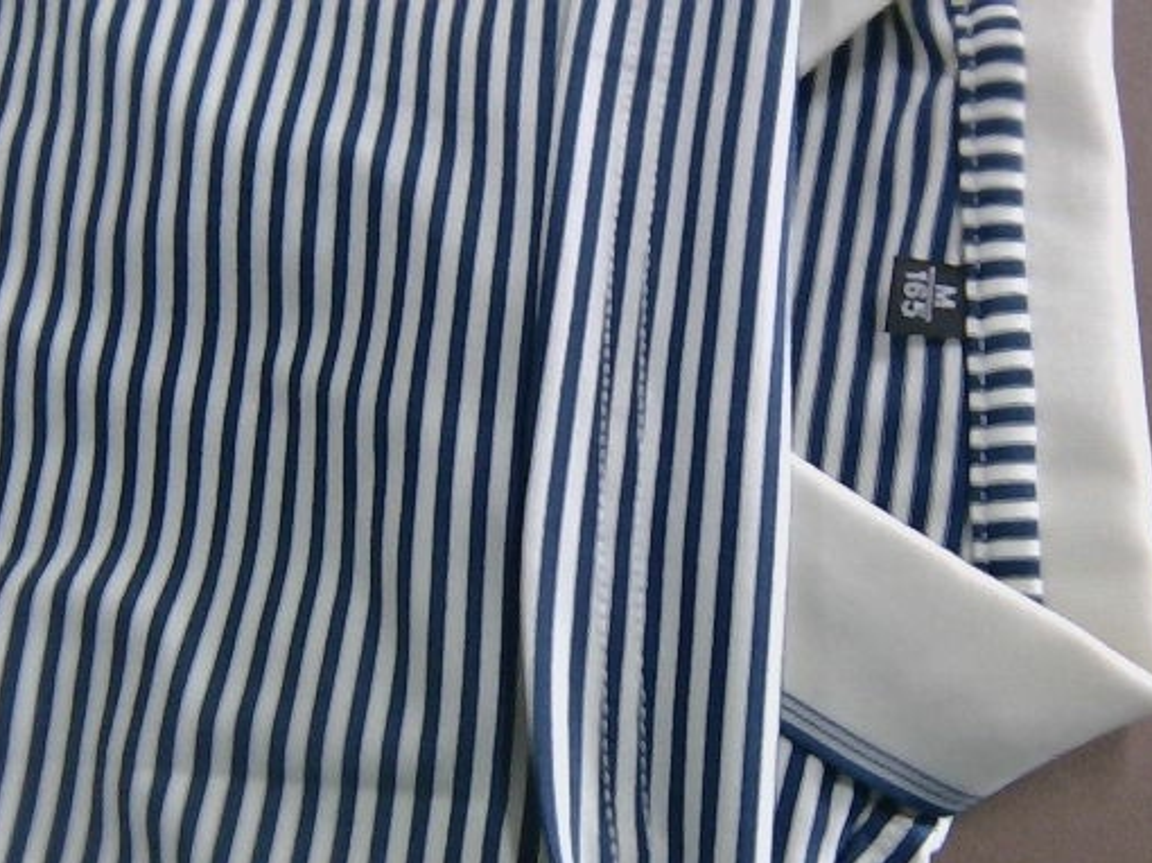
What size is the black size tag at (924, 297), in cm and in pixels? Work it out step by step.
Physical span ~ 1.3 cm
Opposite edges: (891, 294), (963, 302)
Span in pixels = sqrt((963 - 891)**2 + (302 - 294)**2) = 72 px
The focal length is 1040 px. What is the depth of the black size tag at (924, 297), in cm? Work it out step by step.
Distance from the camera = focal length * physical span / span in pixels = 1040 * 1.3 / 72 = 18.8 cm
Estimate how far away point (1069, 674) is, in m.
0.164
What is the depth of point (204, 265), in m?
0.197
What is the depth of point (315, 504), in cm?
18.7
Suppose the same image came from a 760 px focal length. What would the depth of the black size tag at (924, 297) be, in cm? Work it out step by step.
Distance from the camera = focal length * physical span / span in pixels = 760 * 1.3 / 72 = 13.7 cm
